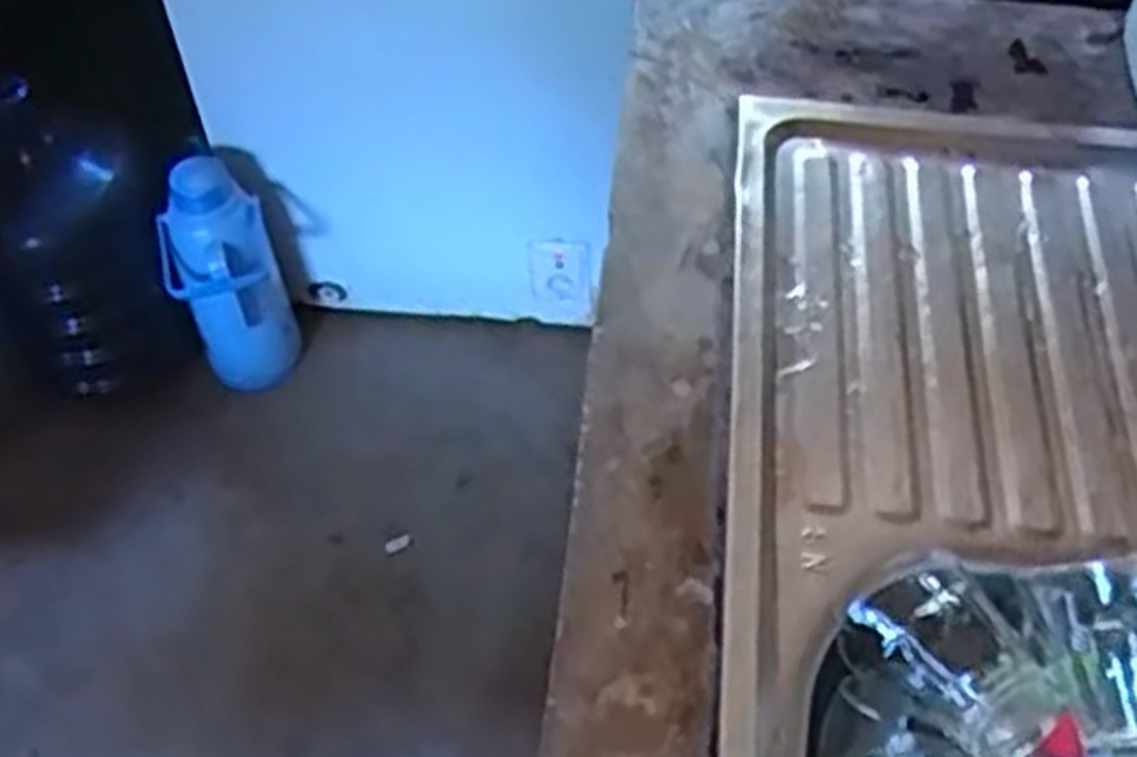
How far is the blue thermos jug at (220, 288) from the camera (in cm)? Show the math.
Endpoints: (184, 157), (262, 390)
Physical size ≈ 34.3 cm
Apparent size = √((262 - 184)² + (390 - 157)²) = 246 px
Focal length ≈ 1240 px
Depth = focal length · physical size / apparent size = 1240 · 34.3 / 246 = 172.9 cm
